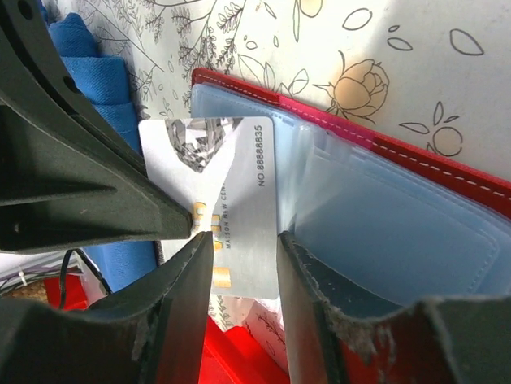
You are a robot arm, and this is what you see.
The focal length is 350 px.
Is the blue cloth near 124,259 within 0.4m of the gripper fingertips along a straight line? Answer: yes
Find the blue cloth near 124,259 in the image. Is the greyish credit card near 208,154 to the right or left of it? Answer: right
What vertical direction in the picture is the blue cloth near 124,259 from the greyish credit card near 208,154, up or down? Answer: down
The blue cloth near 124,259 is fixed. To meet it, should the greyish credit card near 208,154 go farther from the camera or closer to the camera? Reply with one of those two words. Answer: farther
